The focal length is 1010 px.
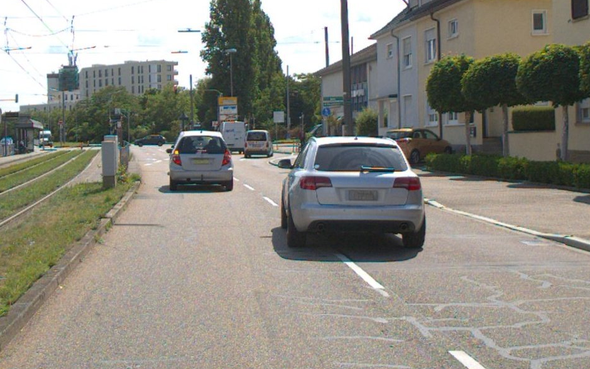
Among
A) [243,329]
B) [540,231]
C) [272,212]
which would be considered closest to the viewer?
[243,329]

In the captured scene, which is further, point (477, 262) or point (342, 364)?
point (477, 262)

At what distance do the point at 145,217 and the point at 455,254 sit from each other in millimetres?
6931

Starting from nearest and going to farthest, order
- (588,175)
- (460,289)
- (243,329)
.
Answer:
(243,329) → (460,289) → (588,175)

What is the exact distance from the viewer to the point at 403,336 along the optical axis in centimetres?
791

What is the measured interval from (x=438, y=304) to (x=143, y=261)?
4210mm

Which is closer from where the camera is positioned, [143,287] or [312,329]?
[312,329]

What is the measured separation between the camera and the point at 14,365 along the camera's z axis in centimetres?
680

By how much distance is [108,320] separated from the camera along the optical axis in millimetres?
8432

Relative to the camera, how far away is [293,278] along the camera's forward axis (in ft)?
36.0

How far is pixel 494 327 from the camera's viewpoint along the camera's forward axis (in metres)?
8.41

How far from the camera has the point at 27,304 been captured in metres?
8.52

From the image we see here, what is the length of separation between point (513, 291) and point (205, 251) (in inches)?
171

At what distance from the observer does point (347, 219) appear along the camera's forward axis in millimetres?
12659

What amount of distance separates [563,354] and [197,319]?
2943 millimetres

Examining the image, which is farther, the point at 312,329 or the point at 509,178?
the point at 509,178

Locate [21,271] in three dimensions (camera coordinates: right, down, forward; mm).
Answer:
(-3014, 916, 11043)

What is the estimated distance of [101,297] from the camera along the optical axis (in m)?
9.60

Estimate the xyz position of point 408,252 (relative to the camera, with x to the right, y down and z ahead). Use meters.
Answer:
(1.46, 0.83, 13.33)

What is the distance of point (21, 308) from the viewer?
27.2 ft

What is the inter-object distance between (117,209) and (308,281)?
26.7 ft

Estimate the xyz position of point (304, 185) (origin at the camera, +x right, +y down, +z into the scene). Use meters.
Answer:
(0.11, 0.01, 12.92)

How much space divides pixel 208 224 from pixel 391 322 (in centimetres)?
879
